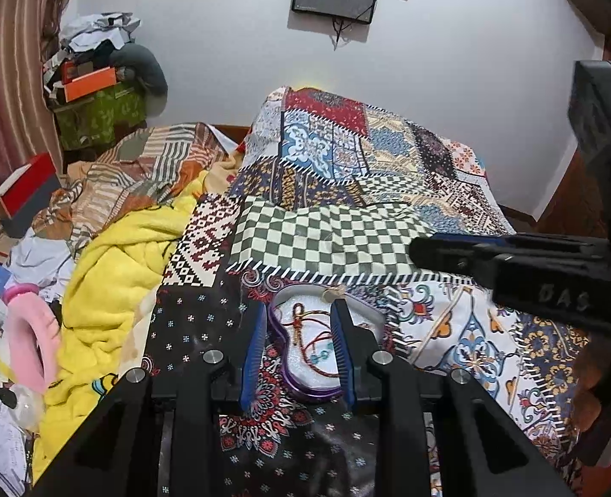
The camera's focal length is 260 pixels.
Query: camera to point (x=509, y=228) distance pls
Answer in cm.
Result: ~55.7 cm
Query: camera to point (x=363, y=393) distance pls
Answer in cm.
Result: ~6.7 cm
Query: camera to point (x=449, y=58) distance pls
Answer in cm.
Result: ~102.0 cm
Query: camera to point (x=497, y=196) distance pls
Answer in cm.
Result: ~165.3 cm
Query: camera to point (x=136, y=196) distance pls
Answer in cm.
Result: ~56.3 cm
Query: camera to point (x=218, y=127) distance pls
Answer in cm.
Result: ~83.5 cm
